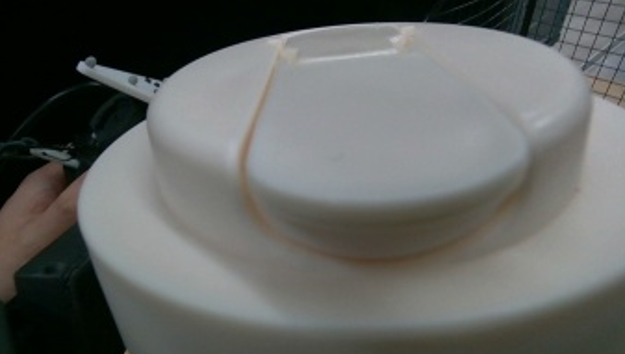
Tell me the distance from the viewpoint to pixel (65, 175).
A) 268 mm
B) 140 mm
A) 268 mm
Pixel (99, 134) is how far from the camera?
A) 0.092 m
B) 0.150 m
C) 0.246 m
C) 0.246 m
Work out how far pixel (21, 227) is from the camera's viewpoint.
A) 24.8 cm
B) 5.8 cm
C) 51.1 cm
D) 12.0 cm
A) 24.8 cm
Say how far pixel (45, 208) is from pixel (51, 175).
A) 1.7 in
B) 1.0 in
B) 1.0 in
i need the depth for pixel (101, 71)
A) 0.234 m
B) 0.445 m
A) 0.234 m
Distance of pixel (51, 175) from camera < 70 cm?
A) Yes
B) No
A) Yes
